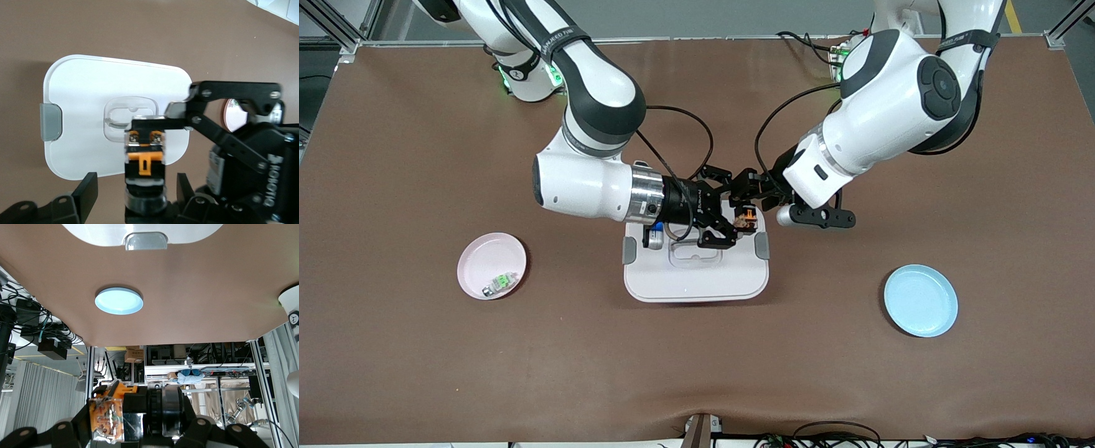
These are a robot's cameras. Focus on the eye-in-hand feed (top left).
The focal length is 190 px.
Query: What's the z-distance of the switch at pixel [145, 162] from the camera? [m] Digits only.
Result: 0.127
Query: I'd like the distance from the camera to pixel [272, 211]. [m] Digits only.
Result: 0.141
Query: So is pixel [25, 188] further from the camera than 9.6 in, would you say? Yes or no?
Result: Yes
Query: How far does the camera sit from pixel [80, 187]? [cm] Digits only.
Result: 13.0
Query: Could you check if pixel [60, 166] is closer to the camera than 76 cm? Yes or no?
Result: Yes
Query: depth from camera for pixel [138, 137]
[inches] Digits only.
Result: 5.2
